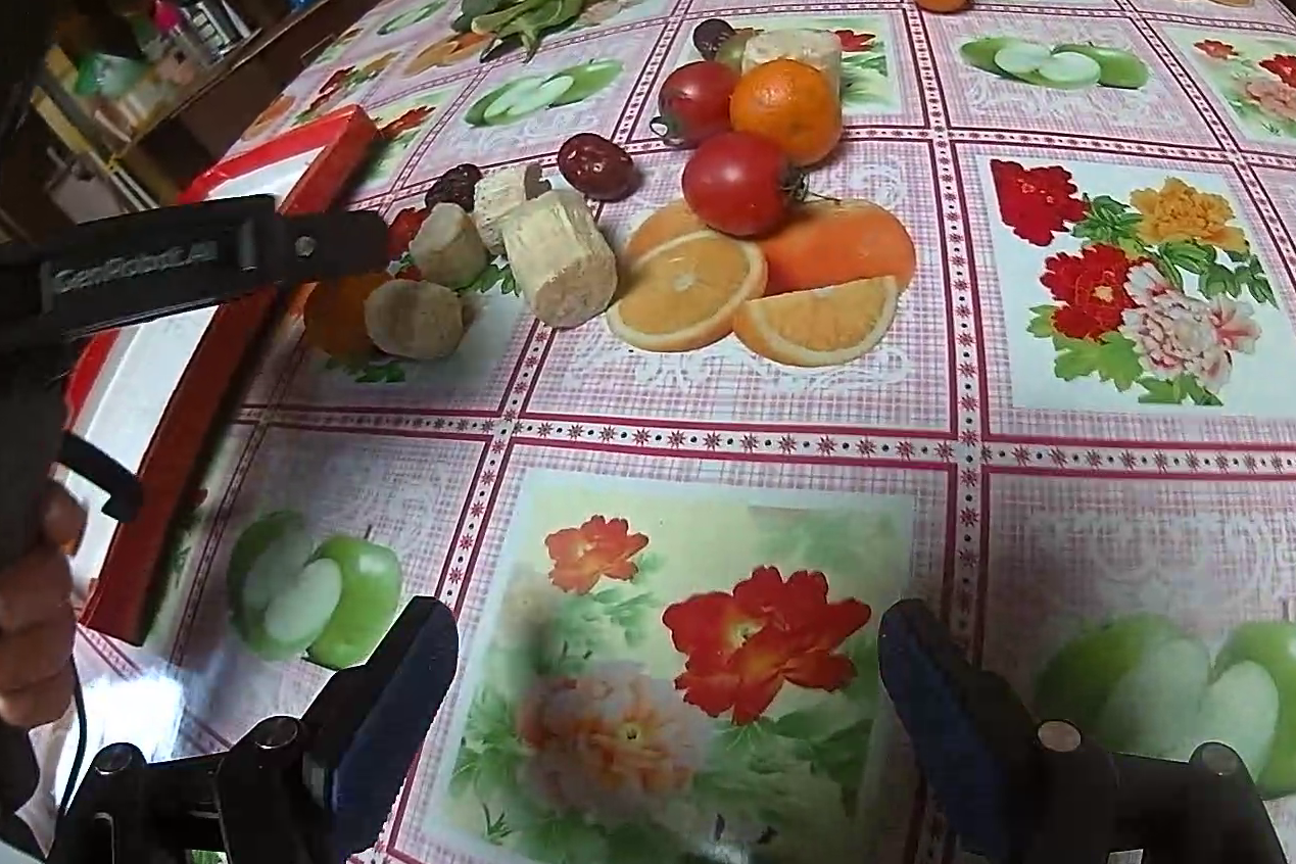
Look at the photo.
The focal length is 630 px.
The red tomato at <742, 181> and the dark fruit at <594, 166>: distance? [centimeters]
Estimated: 6.0 centimeters.

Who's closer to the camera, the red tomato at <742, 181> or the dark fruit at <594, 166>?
It looks like the red tomato is nearer.

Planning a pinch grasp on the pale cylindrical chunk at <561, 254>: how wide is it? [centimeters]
Looks like 2.7 centimeters.

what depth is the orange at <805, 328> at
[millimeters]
That's 160 millimeters.

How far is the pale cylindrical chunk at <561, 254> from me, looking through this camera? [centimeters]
It's roughly 16.7 centimeters from the lens.

